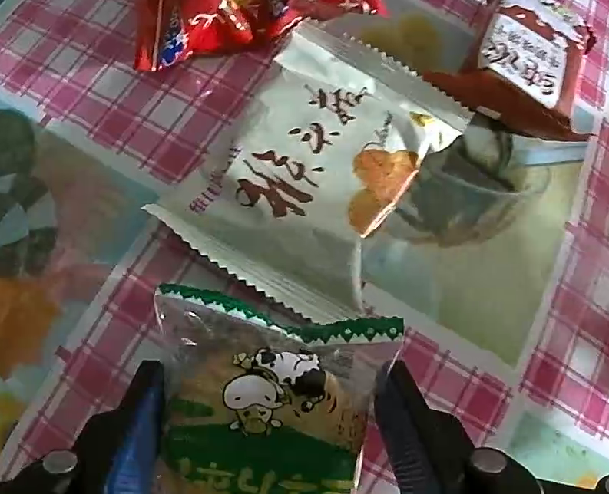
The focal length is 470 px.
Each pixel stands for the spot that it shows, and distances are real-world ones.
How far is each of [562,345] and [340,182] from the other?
93 mm

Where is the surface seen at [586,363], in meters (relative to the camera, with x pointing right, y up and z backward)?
(0.098, -0.040, -0.139)

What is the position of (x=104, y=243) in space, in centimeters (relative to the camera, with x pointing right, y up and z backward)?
(-6.2, 0.1, -13.7)

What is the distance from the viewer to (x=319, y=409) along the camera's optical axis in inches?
4.03

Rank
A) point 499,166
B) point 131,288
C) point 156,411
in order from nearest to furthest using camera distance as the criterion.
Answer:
point 156,411, point 131,288, point 499,166

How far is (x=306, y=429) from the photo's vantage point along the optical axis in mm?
101

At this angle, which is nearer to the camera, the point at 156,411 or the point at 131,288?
the point at 156,411

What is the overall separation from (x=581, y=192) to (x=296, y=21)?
12.2 centimetres

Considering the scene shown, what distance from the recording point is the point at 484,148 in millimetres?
158

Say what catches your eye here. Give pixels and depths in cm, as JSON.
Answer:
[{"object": "counter", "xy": [568, 262], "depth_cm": 14.9}, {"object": "green cracker packet", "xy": [262, 429], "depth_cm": 10.0}]

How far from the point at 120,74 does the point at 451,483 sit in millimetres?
162

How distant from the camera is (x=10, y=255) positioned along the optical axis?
132 millimetres

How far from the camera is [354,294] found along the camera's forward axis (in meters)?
0.121

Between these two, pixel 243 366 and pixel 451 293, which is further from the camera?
pixel 451 293

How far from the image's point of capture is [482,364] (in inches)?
5.36

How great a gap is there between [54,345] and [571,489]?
139 mm

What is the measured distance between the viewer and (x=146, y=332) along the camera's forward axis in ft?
0.427

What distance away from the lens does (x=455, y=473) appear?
74 millimetres
